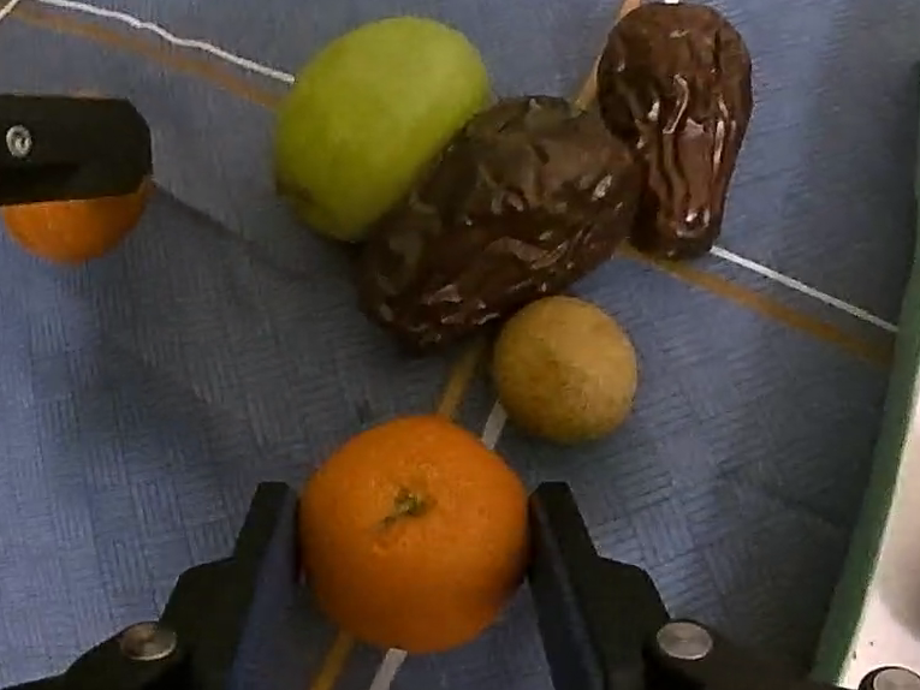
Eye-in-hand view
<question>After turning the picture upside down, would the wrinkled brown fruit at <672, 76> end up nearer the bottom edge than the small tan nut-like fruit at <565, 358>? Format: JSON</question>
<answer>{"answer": "yes"}</answer>
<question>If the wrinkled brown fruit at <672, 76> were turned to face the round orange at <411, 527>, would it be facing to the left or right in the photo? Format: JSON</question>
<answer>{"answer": "left"}</answer>
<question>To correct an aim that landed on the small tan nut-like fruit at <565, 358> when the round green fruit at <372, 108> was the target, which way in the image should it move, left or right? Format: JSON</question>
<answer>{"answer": "left"}</answer>
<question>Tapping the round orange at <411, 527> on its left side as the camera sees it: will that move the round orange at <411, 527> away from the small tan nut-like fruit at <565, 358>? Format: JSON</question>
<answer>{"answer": "no"}</answer>
